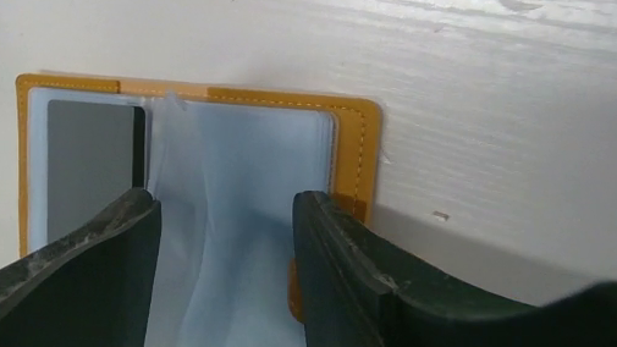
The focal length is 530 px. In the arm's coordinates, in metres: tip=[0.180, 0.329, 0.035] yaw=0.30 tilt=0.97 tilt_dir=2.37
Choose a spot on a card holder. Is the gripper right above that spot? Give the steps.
Card holder: pixel (247, 147)
Spot straight below the gripper: (263, 193)
Gap right in the image: about -0.006 m
Gap up in the image: about 0.013 m
Image right, in the arm's axes = (cos(yaw), sin(yaw)) = (cos(0.30), sin(0.30)) = (0.955, 0.296)
Image up, in the arm's axes = (-sin(yaw), cos(yaw)) = (-0.296, 0.955)
Move = gap right * image right + gap up * image up = -0.006 * (0.955, 0.296) + 0.013 * (-0.296, 0.955) = (-0.010, 0.011) m
Goal = tip + move = (0.180, 0.329) + (-0.010, 0.011) = (0.170, 0.340) m
Distance to move = sqrt((-0.010)^2 + 0.011^2) = 0.015 m
Lined up (within 0.02 m)? 0.015 < 0.02, so yes
